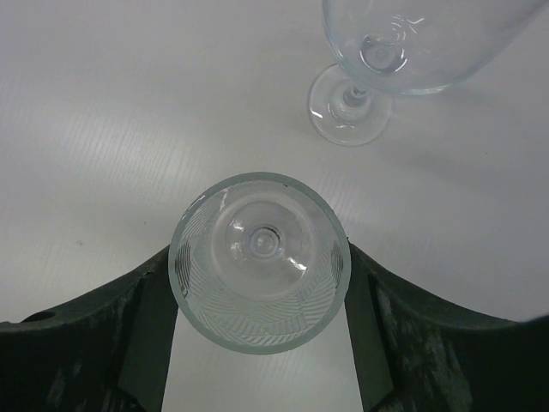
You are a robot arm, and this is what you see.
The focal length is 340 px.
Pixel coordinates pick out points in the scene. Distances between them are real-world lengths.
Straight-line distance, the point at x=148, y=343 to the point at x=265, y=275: seven centimetres.
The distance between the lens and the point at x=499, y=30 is twenty-seven centimetres.
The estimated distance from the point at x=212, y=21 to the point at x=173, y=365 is twenty-nine centimetres.
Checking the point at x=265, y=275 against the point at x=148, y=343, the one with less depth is the point at x=148, y=343.
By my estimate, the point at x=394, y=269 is twenty-seven centimetres from the camera.
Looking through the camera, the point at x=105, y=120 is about twenty-eight centimetres away.
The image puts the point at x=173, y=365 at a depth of twenty-eight centimetres.
